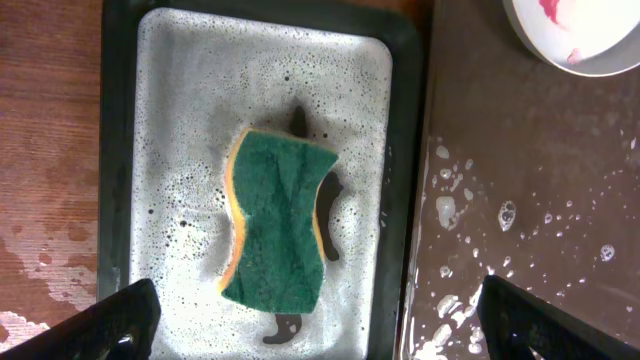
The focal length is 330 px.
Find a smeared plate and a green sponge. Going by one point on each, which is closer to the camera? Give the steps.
Smeared plate: at (580, 35), depth ≈ 27.7 cm
Green sponge: at (281, 225), depth ≈ 21.1 cm
Comparison: 21.1 < 27.7
Answer: green sponge
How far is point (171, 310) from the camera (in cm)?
22.4
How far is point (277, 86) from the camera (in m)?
0.228
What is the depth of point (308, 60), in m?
0.231
